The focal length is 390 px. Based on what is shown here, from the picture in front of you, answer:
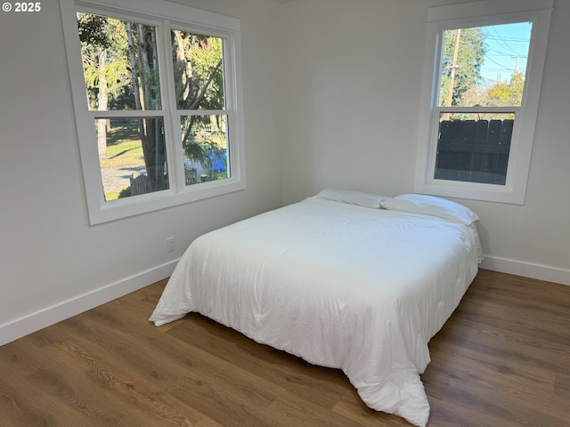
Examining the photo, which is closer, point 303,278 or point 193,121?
point 303,278

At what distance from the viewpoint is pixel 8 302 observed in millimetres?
2412

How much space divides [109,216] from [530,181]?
131 inches

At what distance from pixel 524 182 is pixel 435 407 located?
7.12 feet

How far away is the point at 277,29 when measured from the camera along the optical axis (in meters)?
4.14

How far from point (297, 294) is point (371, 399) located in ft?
2.06

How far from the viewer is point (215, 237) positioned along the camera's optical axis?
2.63 metres

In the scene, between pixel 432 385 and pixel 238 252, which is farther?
pixel 238 252

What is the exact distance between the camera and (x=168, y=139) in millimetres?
3271

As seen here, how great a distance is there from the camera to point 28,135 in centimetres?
237

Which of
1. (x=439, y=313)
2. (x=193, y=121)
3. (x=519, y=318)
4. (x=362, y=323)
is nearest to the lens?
(x=362, y=323)

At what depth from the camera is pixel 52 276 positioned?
2613 mm

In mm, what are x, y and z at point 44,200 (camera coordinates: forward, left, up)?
(2498, 1549, 83)

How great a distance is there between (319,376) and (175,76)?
2627 mm

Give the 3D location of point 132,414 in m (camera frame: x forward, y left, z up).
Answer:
(1.86, 0.73, -0.97)

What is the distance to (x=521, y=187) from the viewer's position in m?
3.21

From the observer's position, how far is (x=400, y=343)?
184 centimetres

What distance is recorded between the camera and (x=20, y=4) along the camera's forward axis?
224cm

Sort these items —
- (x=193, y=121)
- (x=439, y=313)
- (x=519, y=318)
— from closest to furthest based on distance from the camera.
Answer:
(x=439, y=313)
(x=519, y=318)
(x=193, y=121)

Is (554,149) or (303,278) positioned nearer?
(303,278)

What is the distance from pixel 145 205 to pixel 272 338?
5.13ft

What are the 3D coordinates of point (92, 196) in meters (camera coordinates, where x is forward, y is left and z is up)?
(2.73, 1.36, 0.12)

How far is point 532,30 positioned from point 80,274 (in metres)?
3.86
